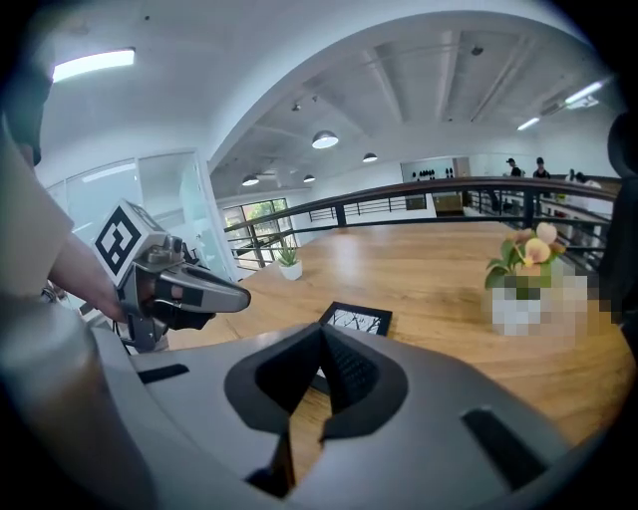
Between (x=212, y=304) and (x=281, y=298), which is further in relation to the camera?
(x=281, y=298)

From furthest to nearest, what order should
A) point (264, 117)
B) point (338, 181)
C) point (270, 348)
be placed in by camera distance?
point (338, 181)
point (264, 117)
point (270, 348)

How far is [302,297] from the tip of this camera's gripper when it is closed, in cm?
24.8

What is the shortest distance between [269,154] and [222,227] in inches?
131.44

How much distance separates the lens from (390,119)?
3344mm

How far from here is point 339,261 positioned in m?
0.50

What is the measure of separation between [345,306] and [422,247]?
362 millimetres

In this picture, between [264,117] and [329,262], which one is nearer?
[329,262]

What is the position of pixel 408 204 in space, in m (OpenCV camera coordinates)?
(3.124, -1.672, 4.828)

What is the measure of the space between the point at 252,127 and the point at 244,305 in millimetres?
4203

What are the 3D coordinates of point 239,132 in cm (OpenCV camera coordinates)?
(-101.1, -148.1, 146.0)

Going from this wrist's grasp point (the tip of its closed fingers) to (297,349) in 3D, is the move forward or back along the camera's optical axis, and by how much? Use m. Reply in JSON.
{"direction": "back", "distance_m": 0.027}

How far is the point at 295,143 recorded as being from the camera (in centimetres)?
402.5

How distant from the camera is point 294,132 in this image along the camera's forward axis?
351.0 centimetres

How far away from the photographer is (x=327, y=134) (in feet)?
7.46

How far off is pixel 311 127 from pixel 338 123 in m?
0.77

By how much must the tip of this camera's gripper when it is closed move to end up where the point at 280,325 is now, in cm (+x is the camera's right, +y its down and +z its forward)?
(-7.0, 8.9, 16.1)

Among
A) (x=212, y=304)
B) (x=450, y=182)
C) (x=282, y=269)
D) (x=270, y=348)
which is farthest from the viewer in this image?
(x=450, y=182)

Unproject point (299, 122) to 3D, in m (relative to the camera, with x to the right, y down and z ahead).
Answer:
(-0.534, -3.272, 3.099)

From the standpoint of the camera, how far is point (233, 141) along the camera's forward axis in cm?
160.8

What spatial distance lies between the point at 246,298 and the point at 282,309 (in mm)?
170

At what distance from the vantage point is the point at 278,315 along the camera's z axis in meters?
0.30

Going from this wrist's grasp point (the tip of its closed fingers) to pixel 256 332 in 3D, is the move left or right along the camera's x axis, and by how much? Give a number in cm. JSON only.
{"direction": "left", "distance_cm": 11.6}

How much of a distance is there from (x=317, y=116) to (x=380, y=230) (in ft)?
13.18

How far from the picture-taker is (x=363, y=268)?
413mm

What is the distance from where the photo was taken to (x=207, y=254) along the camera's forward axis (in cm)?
257.0

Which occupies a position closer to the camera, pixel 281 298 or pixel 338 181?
pixel 281 298
